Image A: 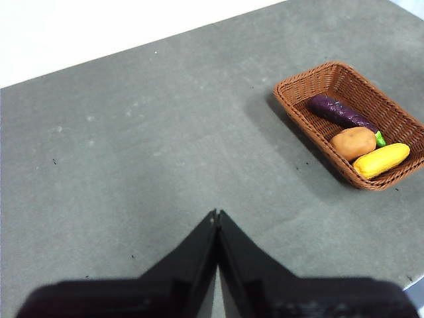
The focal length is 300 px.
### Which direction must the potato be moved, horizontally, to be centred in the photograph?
left

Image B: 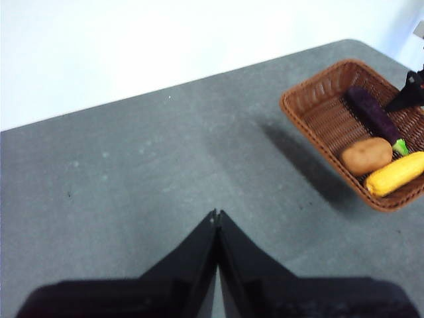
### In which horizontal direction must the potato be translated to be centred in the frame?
left

